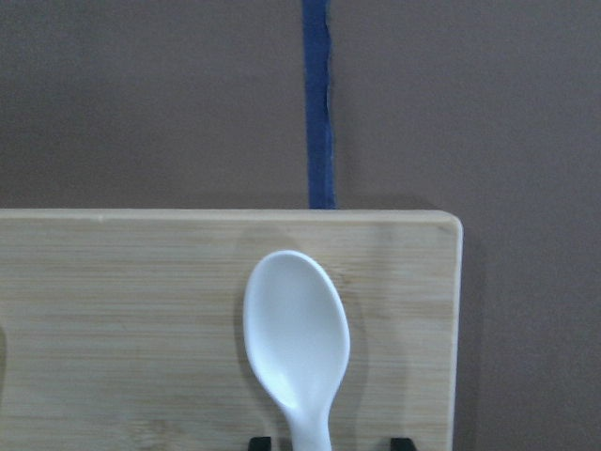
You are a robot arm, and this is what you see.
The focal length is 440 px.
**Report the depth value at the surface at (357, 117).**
15.4 cm

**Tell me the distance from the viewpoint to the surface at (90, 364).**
15.3 cm

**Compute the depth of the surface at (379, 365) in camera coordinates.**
14.8 cm

